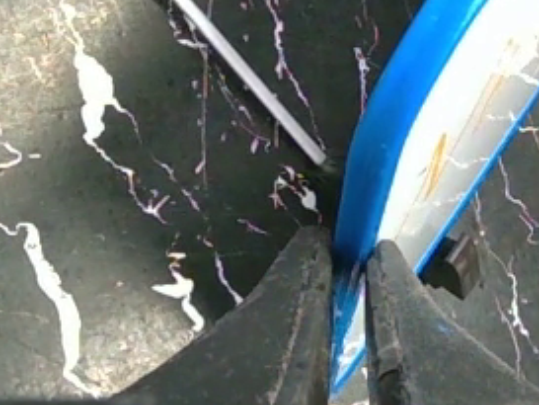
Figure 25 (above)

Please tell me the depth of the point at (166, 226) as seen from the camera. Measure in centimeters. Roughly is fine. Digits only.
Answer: 29
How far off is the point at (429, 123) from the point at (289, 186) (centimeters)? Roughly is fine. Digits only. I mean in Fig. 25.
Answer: 19
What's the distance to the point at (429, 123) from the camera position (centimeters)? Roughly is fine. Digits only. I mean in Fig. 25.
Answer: 12
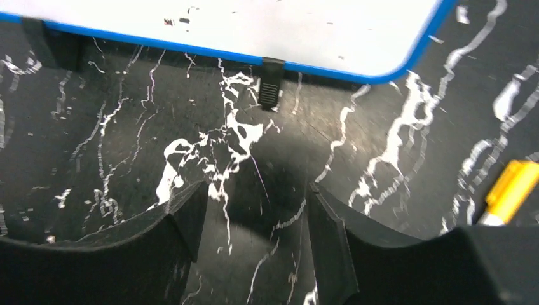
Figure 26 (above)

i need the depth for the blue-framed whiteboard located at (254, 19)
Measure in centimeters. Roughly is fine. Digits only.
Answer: 15
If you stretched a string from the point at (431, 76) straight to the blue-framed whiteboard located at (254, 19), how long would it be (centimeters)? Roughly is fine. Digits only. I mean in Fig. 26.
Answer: 12
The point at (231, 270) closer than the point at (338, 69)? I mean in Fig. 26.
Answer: No.
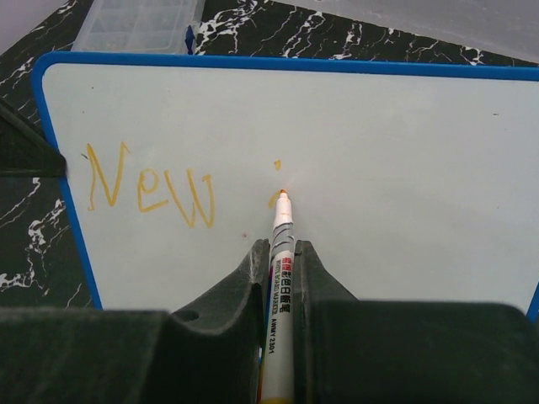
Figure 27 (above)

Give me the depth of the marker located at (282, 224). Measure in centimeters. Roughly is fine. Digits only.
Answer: 17
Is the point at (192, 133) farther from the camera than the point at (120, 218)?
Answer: No.
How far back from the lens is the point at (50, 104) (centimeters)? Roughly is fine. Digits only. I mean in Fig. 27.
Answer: 21
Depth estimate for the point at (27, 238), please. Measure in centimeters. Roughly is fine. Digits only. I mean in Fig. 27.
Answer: 38
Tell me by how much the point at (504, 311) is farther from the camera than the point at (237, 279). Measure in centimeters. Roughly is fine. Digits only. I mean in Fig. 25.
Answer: 5
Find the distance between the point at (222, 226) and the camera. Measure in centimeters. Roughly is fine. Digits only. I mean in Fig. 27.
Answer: 22
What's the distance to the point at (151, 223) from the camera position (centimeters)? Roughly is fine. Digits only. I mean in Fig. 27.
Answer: 23
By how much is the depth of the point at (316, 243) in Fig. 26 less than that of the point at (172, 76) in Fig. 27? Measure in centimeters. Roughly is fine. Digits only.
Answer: 7
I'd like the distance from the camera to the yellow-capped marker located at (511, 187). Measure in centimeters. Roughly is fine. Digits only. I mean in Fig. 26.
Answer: 17
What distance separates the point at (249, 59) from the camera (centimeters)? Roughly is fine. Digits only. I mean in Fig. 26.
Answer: 17
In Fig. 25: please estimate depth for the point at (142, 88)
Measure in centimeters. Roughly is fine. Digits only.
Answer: 29
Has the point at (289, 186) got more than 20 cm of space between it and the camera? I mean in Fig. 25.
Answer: Yes.
